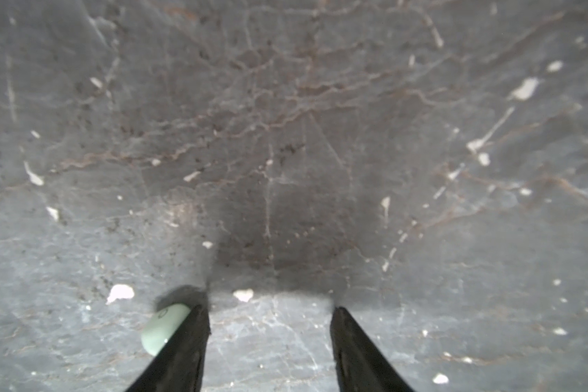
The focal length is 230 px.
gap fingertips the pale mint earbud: 4.2 centimetres
